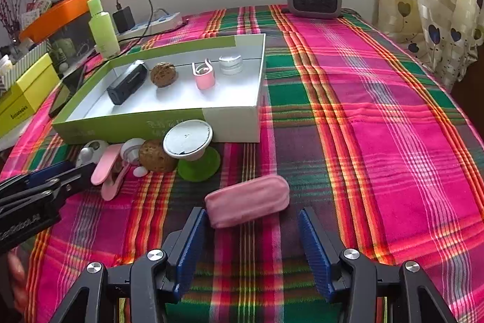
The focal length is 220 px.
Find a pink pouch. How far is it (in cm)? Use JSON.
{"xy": [249, 200], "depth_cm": 11.7}
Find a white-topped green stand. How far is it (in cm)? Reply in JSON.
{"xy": [191, 147], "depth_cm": 13.0}
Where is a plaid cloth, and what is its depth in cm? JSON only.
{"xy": [376, 133], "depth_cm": 16.2}
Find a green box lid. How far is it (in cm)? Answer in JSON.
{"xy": [231, 126], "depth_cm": 15.4}
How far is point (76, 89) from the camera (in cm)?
27.8
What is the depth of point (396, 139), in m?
0.16
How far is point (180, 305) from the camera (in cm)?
9.8
